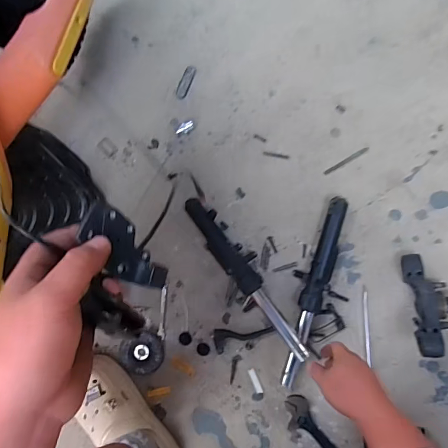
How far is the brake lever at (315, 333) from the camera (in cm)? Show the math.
Endpoints: (214, 346), (342, 317)
Actual size ≈ 24.5 cm
Size in pixels = √((342 − 214)² + (346 − 317)²) = 131 px
Focal length ≈ 380 px
Depth = focal length × actual size / size in pixels = 380 × 24.5 / 131 = 71.1 cm
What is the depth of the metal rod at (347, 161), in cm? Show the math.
Endpoints: (324, 174), (368, 147)
Actual size ≈ 10.0 cm
Size in pixels = √((368 − 324)² + (174 − 147)²) = 52 px
Depth = focal length × actual size / size in pixels = 380 × 10.0 / 52 = 73.1 cm
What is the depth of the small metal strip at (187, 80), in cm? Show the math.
Endpoints: (193, 66), (178, 99)
Actual size ≈ 7.4 cm
Size in pixels = √((193 − 178)² + (99 − 66)²) = 36 px
Depth = focal length × actual size / size in pixels = 380 × 7.4 / 36 = 78.1 cm
